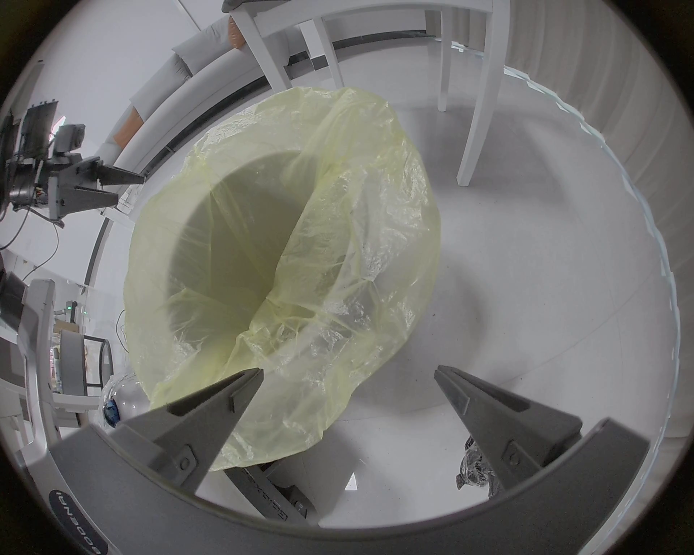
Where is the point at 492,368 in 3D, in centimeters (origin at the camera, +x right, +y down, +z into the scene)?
(25.2, 15.4, 25.2)

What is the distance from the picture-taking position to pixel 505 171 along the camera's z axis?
345mm

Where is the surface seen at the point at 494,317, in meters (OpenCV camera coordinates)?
(0.264, 0.069, 0.275)

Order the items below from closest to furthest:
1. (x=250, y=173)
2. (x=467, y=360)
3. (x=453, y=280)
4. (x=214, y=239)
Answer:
1. (x=250, y=173)
2. (x=214, y=239)
3. (x=467, y=360)
4. (x=453, y=280)

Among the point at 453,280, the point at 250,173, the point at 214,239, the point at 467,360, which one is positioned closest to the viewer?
the point at 250,173

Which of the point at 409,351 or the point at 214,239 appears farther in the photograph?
the point at 409,351

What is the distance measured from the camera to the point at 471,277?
30.6 centimetres

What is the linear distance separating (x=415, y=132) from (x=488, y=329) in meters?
0.546

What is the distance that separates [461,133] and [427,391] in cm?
66.0

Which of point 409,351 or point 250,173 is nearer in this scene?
point 250,173

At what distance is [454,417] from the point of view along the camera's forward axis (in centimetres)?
24.4

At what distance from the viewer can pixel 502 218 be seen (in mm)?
318

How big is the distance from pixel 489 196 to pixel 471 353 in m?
0.338

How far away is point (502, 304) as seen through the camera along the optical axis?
0.908 feet

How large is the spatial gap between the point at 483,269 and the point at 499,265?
0.038m

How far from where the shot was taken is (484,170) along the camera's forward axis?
14.13 inches

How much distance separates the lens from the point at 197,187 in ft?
0.501

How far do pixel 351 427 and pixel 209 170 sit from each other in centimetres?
42.3

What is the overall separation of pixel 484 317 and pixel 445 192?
27.5 centimetres

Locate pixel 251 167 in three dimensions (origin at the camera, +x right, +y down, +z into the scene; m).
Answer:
(-0.092, -0.108, 0.155)

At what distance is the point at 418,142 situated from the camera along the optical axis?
1.412 ft

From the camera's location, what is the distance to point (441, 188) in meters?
0.372

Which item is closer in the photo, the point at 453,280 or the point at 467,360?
the point at 467,360
